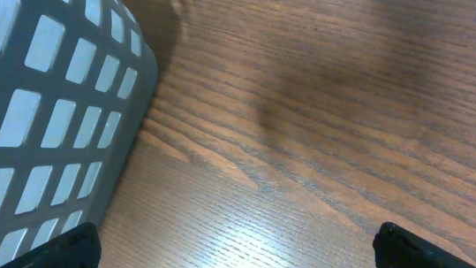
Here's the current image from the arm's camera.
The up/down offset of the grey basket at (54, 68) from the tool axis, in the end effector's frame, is 5 cm up.
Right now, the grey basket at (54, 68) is 10 cm from the gripper tips.
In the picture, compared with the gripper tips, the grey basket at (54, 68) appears higher.
